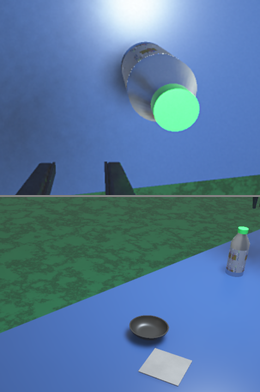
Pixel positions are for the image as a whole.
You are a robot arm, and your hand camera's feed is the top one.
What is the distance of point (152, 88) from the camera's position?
204mm

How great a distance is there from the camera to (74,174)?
369mm

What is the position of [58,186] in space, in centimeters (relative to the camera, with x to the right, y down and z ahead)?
(-9.8, 12.0, 37.3)

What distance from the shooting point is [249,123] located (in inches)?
14.44

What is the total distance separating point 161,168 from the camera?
0.377 m

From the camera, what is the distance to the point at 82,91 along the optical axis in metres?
0.334

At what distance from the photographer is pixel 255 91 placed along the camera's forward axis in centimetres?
35.4

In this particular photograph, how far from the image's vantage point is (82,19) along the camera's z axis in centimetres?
30.7

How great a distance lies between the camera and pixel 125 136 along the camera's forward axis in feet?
1.174
